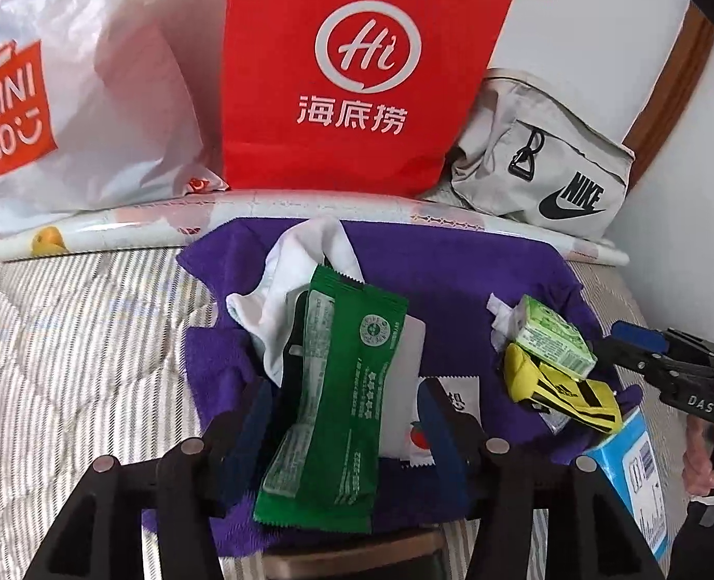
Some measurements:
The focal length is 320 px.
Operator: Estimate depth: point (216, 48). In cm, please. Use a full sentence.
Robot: The estimated depth of point (216, 48) from the camera is 19.6 cm.
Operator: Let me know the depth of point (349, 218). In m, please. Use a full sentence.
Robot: The estimated depth of point (349, 218) from the camera is 0.246 m.
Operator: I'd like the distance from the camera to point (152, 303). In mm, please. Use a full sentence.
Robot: In this image, the depth of point (152, 303) is roughly 199 mm.
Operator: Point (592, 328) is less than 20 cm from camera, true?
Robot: no
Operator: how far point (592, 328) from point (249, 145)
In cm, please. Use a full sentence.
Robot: Taking depth into account, point (592, 328) and point (249, 145) are 37.5 cm apart.
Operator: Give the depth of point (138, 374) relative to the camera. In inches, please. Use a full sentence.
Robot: Measured from the camera, point (138, 374) is 6.6 in away.
